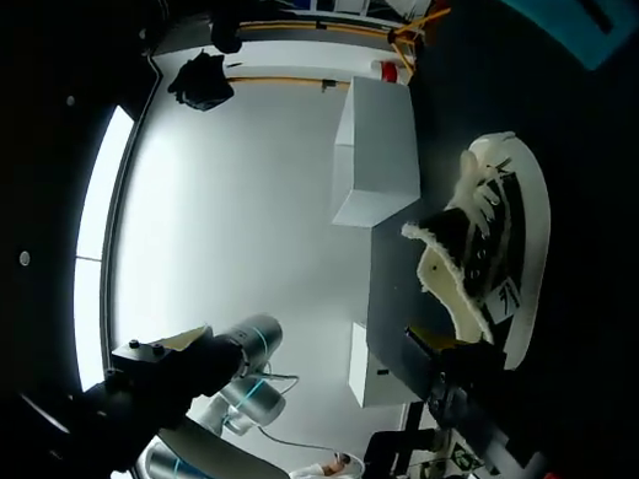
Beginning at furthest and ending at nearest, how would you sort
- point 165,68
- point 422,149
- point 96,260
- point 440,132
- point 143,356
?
point 165,68, point 96,260, point 422,149, point 440,132, point 143,356

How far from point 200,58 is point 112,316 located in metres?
2.031

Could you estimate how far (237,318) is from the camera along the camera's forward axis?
1.625 meters

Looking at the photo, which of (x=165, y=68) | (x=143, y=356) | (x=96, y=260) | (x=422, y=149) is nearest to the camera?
(x=143, y=356)

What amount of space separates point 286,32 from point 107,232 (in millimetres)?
2217

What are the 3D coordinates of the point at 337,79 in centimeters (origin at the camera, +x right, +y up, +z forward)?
(17.3, 147.3, 204.4)

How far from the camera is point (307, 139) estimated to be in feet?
6.100

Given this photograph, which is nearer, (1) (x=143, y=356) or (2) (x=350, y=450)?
(1) (x=143, y=356)

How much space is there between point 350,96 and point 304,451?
2.215m

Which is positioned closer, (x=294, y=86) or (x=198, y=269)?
(x=198, y=269)

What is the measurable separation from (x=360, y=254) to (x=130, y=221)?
1.805 m

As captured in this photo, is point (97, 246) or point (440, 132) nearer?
point (440, 132)

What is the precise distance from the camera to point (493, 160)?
0.201 metres

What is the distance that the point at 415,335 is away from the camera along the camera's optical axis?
3.87 inches

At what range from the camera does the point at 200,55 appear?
119.9 centimetres

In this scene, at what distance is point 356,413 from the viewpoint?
1.584 m

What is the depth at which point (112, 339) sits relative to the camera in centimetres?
149.6

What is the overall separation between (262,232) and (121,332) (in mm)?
1449

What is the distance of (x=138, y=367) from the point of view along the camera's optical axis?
0.194ft

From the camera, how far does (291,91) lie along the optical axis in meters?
1.926

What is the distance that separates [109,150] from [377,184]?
209.3cm

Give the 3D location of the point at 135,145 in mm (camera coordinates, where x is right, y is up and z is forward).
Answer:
(-1638, 851, 1772)

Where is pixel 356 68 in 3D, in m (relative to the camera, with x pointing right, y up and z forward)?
(0.362, 1.605, 2.018)
